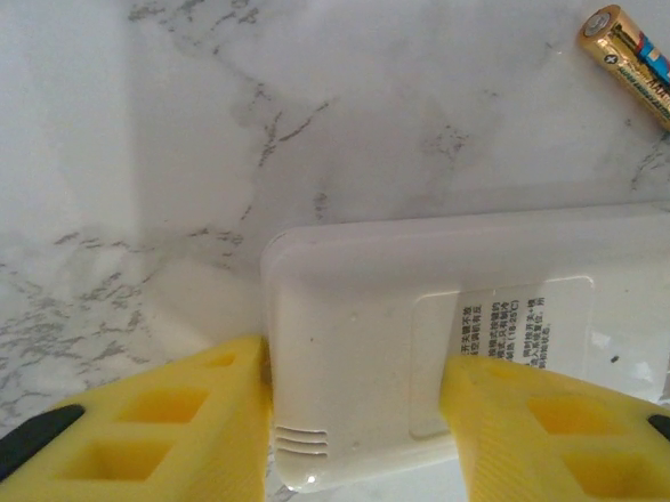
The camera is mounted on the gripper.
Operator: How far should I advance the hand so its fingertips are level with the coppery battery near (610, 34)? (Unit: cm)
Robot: ~3.4 cm
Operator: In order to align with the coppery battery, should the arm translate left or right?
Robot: Right
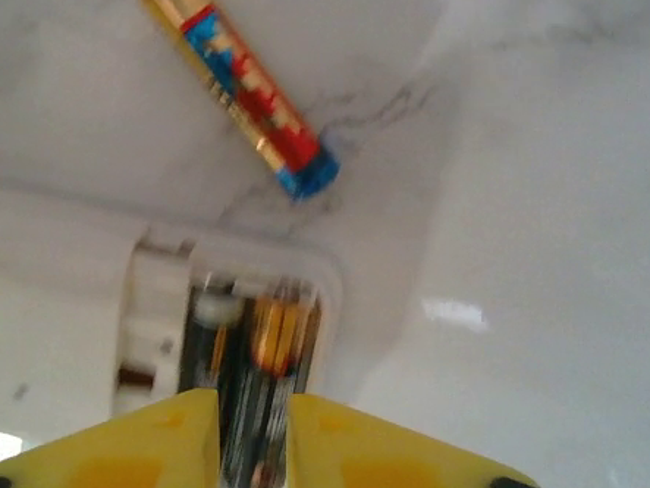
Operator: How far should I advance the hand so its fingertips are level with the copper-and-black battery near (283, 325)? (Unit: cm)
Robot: ~1.0 cm
